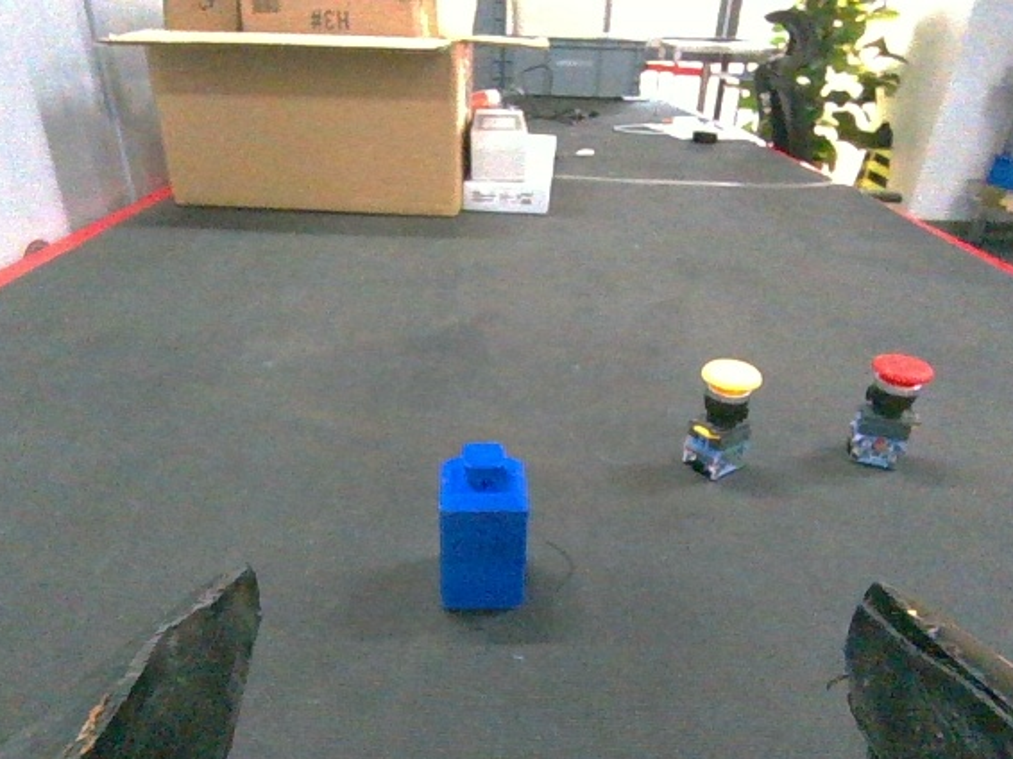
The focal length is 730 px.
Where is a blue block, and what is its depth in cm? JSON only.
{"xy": [484, 493], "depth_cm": 37.1}
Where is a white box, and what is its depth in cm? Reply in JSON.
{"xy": [519, 197], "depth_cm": 116.6}
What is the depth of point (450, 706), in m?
0.347
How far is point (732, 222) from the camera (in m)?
1.173
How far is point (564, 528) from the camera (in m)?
0.462
